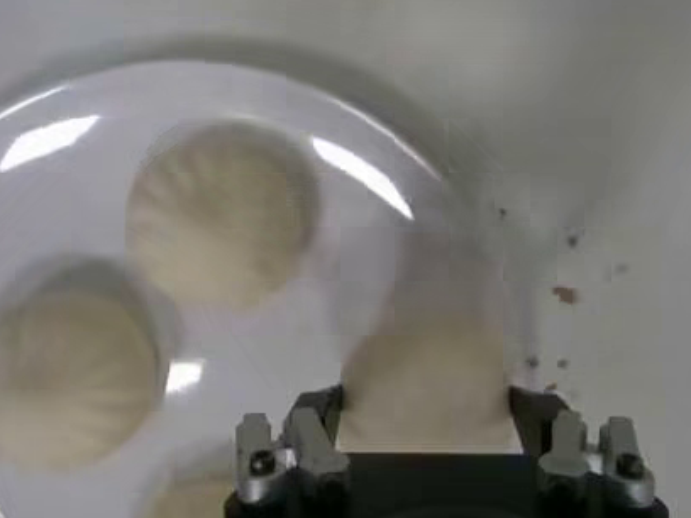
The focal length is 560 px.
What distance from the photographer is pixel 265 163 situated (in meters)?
0.29

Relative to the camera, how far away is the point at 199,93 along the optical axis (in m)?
0.29

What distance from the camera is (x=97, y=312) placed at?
0.30 meters

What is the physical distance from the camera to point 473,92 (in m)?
0.32

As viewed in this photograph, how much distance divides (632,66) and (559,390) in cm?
20.5

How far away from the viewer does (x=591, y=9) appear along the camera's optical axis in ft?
1.07

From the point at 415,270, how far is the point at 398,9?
0.15 m

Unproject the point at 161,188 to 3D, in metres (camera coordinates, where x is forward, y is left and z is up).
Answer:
(0.297, 0.094, 0.036)

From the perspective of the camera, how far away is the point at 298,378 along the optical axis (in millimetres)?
311

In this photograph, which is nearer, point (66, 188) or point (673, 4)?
point (66, 188)

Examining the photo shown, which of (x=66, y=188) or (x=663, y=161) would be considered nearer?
(x=66, y=188)

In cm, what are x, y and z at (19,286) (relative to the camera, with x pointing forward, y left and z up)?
(29.9, 16.5, -1.5)

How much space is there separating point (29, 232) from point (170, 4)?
142mm

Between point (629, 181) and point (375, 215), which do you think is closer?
point (375, 215)

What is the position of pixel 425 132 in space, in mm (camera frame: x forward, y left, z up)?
(321, -47, 73)

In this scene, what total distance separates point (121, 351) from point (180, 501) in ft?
0.28

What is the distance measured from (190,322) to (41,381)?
0.07m

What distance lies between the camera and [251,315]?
0.31m

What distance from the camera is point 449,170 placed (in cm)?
32.2

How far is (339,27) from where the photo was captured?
1.042ft

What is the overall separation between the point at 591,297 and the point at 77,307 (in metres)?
0.29
